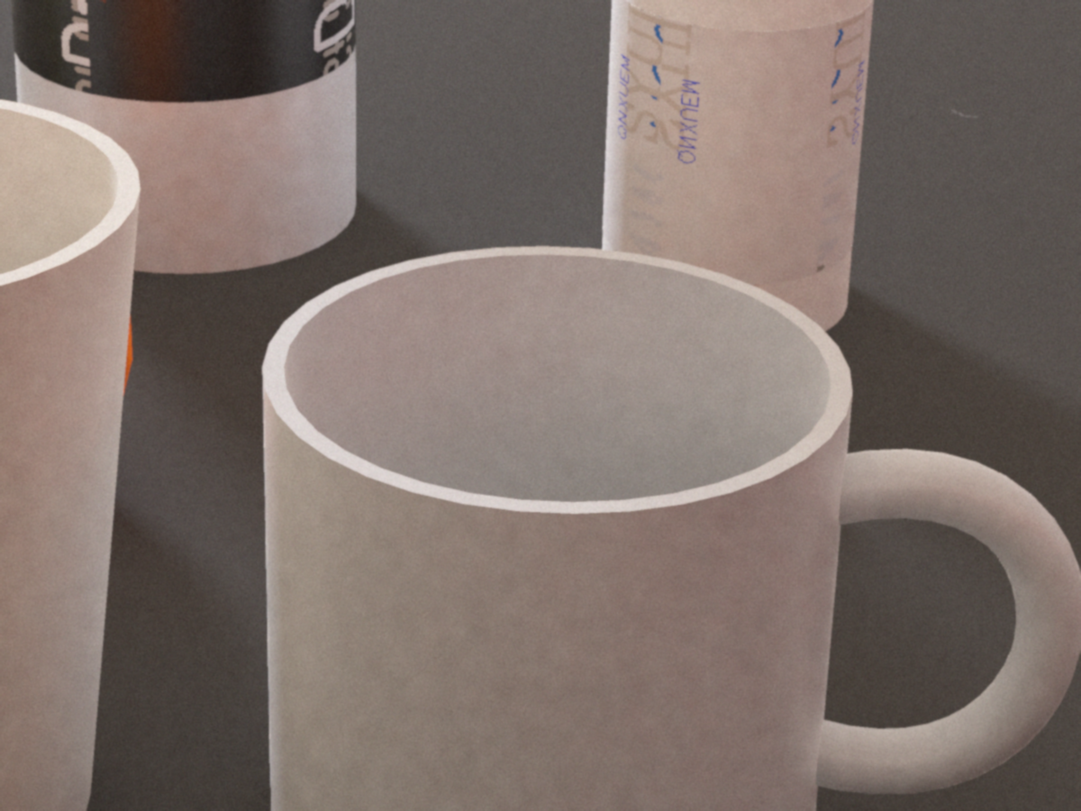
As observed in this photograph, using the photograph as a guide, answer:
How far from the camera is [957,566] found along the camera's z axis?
527 mm

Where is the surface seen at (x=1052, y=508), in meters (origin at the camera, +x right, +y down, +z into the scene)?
(0.098, 0.020, 0.547)

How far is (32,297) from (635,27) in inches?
8.91

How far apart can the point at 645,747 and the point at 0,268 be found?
0.424 feet

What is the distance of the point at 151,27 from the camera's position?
0.604 meters

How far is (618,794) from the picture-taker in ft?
1.302

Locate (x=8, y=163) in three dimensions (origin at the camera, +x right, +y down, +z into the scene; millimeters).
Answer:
(-81, -37, 438)

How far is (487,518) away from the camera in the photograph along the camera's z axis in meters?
0.377

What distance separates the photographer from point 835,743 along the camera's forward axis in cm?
43.2

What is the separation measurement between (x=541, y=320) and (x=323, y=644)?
7.5 centimetres

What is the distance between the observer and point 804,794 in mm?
426

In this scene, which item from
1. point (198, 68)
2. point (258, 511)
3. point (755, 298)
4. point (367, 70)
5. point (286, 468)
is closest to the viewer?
point (286, 468)

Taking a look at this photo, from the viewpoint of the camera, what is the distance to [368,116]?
2.344 ft

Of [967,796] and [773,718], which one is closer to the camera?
[773,718]

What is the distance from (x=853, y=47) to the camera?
1.920 ft

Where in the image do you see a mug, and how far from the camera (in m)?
[598,599], 0.382 m

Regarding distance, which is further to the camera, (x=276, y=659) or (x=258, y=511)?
(x=258, y=511)

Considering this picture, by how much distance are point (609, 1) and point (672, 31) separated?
0.727ft
